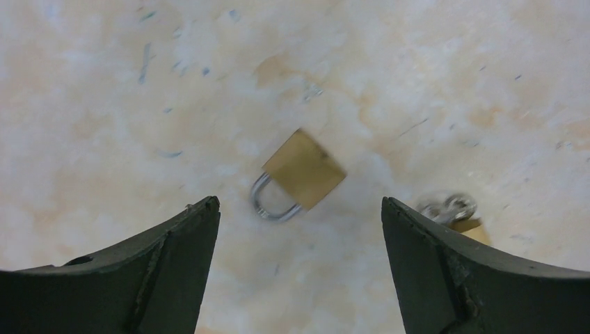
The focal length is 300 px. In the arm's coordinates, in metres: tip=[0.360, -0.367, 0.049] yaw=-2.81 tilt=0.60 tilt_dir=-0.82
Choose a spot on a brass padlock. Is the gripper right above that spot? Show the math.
Brass padlock: at (300, 167)
Spot straight below the gripper: (312, 185)
Offset right in the image ≈ -0.007 m
Offset up in the image ≈ 0.010 m
Image right, in the arm's axes = (cos(yaw), sin(yaw)) = (cos(-2.81), sin(-2.81)) = (-0.946, -0.326)
Image up, in the arm's axes = (-sin(yaw), cos(yaw)) = (0.326, -0.946)
Move = offset right · image right + offset up · image up = -0.007 · (-0.946, -0.326) + 0.010 · (0.326, -0.946) = (0.010, -0.007) m
Target = tip + move = (0.360, -0.367) + (0.010, -0.007) = (0.370, -0.374) m
Distance to move = √(0.010² + (-0.007)²) = 0.012 m
Lined up (within 0.02 m)? 0.012 < 0.02, so yes
